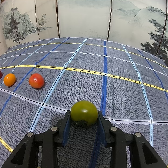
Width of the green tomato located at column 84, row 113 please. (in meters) 0.04
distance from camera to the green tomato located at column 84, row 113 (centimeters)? 10
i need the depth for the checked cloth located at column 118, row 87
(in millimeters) 167
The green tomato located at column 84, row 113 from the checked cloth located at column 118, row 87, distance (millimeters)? 107
